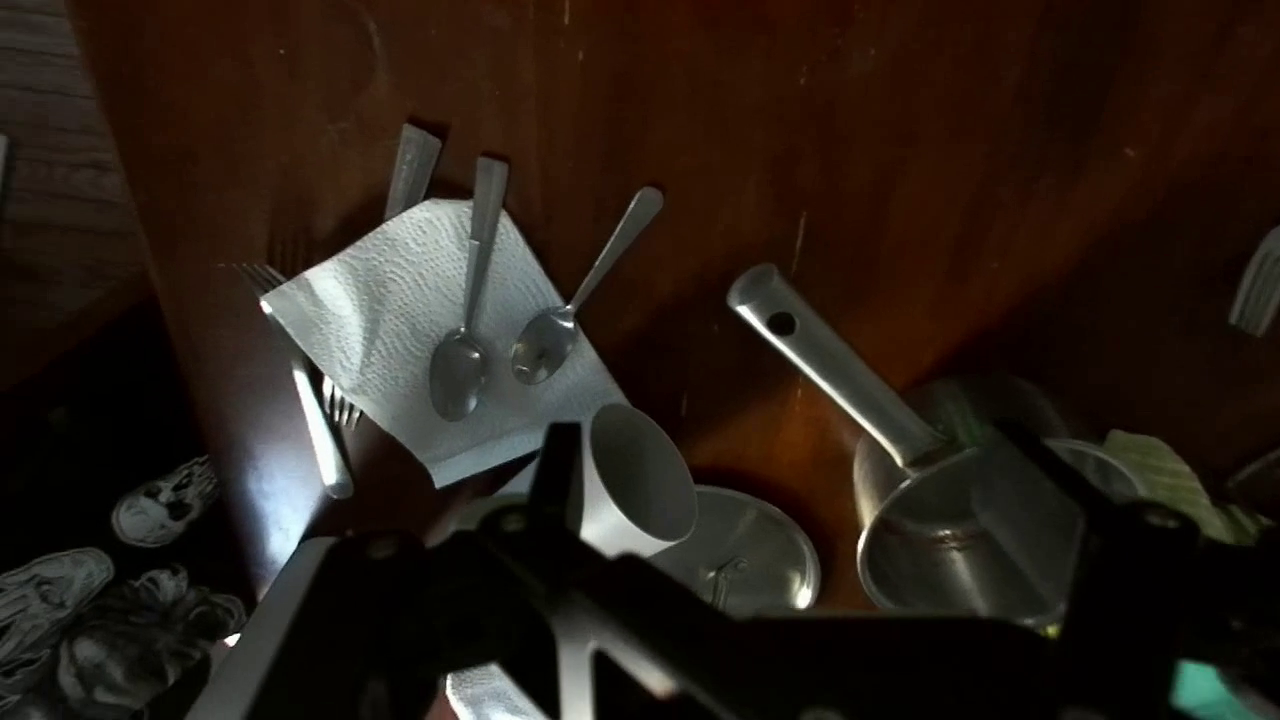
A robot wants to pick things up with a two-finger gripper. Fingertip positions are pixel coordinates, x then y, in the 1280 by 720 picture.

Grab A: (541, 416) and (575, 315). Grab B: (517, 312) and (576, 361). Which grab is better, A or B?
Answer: B

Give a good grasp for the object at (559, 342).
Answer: [[498, 338], [594, 328]]

